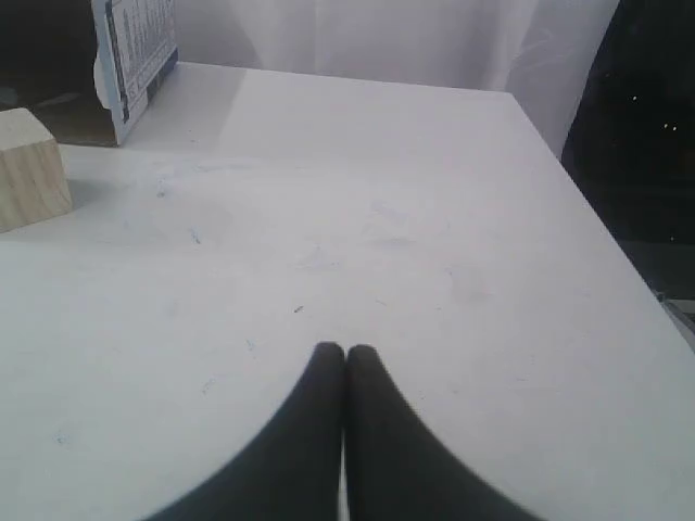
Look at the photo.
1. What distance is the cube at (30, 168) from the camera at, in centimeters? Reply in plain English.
36.2 cm from the camera.
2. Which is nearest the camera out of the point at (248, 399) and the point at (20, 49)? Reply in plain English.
The point at (248, 399), by the look of it.
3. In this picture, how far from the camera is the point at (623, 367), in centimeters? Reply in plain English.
Maybe 32.2 cm.
